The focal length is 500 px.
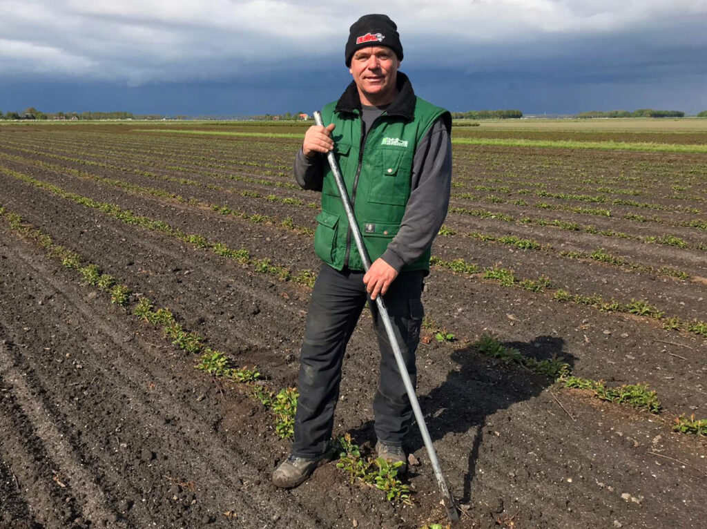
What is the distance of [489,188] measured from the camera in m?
17.9

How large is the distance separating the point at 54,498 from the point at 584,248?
31.9ft

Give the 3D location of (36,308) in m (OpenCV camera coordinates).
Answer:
(-4.23, 0.59, 6.68)

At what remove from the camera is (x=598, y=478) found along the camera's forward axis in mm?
3627

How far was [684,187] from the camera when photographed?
1817cm

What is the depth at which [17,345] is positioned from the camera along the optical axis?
5.59 m

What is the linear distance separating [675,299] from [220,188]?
1434 centimetres

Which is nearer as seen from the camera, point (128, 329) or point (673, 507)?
point (673, 507)

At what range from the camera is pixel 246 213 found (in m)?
13.3

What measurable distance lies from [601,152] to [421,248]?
36.1 metres

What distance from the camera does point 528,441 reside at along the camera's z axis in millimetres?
4047

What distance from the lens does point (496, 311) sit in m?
6.84

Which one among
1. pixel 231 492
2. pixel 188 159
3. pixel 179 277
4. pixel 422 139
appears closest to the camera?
pixel 422 139

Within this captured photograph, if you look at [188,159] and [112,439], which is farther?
[188,159]

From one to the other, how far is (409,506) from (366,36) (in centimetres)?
296

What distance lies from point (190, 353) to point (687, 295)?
7.09m

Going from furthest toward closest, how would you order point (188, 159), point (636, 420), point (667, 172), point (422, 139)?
point (188, 159), point (667, 172), point (636, 420), point (422, 139)

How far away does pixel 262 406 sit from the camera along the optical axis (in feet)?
14.6

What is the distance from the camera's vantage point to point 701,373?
17.1ft

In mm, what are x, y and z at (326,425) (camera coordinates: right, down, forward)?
(-188, 1137, 3541)

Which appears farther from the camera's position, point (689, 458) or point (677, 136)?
point (677, 136)

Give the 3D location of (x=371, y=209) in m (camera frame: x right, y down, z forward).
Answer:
(0.11, -0.33, 3.03)

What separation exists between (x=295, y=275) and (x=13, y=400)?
4.38m
